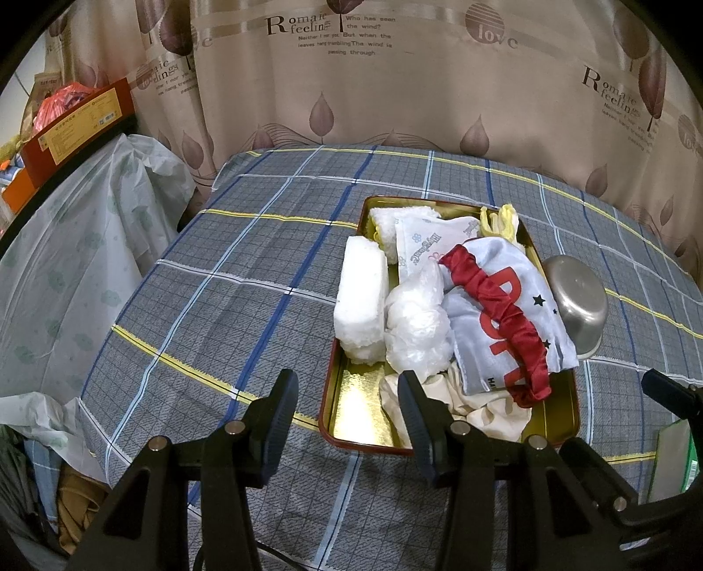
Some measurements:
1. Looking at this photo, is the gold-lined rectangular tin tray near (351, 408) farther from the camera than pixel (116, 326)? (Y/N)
N
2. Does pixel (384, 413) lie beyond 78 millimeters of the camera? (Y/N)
Y
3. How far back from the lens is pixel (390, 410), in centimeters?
about 17.2 centimeters
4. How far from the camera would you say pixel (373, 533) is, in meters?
about 0.132 meters
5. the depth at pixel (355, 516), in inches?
about 5.5 inches
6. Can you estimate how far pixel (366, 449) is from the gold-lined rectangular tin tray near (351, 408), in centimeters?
about 5.3 centimeters
